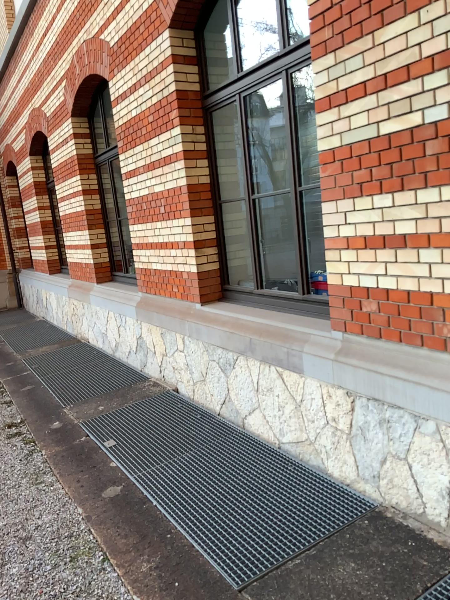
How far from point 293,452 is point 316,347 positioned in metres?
0.80

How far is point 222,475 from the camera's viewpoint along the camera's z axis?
10.5 ft

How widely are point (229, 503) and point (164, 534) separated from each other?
416 millimetres

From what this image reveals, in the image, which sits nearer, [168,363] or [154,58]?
[154,58]

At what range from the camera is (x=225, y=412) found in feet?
13.5

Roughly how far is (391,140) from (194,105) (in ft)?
7.79

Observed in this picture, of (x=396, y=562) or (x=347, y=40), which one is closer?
(x=396, y=562)

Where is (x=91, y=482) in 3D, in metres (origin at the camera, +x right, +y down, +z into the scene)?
(-0.89, 1.27, 3.33)

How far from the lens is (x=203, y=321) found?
4.30 metres

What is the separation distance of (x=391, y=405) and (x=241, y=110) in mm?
2978

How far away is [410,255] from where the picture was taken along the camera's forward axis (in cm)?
244

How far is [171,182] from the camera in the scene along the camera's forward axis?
4.61 metres

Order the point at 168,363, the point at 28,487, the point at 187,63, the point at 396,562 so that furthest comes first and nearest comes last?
the point at 168,363 → the point at 187,63 → the point at 28,487 → the point at 396,562

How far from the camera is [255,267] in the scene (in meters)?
4.62

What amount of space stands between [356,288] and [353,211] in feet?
1.42

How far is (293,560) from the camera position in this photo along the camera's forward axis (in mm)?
2338

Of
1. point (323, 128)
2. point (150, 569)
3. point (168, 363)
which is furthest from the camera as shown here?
point (168, 363)

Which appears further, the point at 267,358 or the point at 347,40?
the point at 267,358

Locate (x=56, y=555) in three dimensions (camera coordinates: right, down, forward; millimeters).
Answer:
(-894, 1397, 2650)

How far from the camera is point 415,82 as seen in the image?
2242mm

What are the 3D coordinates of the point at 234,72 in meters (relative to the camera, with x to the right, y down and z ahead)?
(0.08, -1.73, 3.89)

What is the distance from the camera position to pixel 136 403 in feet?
15.5

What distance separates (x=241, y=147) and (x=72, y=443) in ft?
9.55
